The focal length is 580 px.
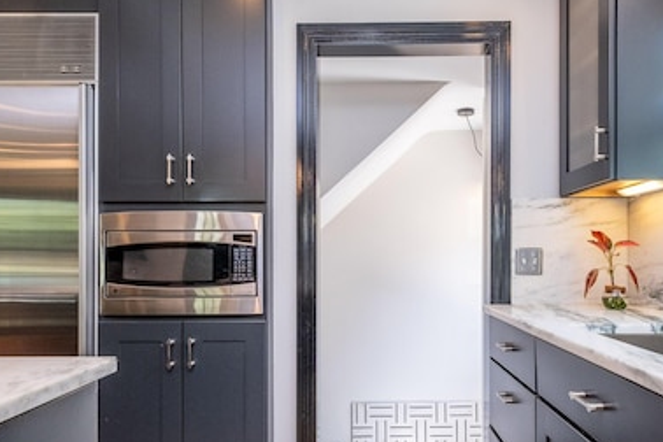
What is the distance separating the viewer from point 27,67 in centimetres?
244

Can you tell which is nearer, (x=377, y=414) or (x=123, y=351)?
(x=123, y=351)

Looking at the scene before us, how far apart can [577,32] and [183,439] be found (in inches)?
88.8

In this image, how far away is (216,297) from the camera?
7.74 feet

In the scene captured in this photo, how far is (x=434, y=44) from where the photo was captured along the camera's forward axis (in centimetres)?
255

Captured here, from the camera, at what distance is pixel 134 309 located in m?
2.37

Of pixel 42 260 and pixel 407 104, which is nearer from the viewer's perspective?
pixel 42 260

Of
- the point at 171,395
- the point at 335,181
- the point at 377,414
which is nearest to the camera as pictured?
the point at 171,395

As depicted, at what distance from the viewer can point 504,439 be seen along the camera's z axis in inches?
81.8

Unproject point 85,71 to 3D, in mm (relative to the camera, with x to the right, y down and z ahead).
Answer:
(-987, -600, 2443)

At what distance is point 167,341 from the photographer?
236cm

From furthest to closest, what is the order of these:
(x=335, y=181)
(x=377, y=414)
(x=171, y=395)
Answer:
(x=377, y=414) > (x=335, y=181) > (x=171, y=395)

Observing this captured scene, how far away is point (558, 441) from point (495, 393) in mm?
831

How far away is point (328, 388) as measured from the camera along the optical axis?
478 cm

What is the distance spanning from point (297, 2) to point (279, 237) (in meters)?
1.04

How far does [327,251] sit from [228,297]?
2.58 metres

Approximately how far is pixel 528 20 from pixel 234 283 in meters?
1.71

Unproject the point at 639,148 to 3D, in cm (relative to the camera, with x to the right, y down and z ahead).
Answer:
(103, -24, 187)

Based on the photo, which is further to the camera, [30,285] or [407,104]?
[407,104]

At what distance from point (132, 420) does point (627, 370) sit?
1.96 m

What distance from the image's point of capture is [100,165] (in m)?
2.43

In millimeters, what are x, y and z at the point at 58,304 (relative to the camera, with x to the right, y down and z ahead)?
(-1074, 335, 2354)

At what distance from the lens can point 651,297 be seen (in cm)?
221
